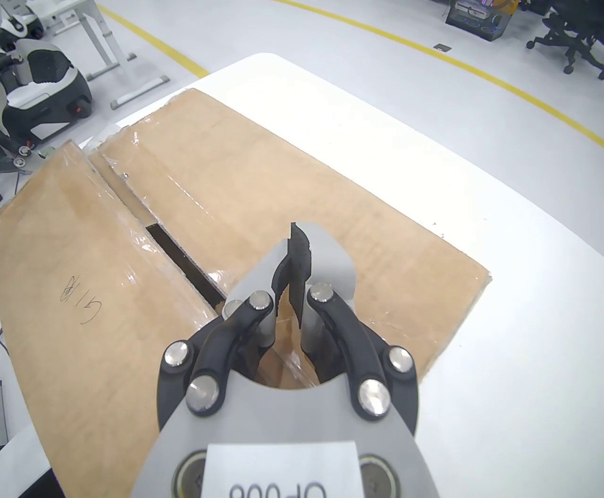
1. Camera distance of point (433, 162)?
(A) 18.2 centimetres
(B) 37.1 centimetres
B
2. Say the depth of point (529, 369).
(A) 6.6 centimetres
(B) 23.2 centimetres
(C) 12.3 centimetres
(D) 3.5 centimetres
B
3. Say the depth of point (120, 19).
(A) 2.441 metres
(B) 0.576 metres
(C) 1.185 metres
A
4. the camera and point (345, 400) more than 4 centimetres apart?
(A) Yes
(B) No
A
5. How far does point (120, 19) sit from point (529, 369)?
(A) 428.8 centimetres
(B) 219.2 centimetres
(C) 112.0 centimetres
A
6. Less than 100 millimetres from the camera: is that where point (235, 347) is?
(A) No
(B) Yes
B
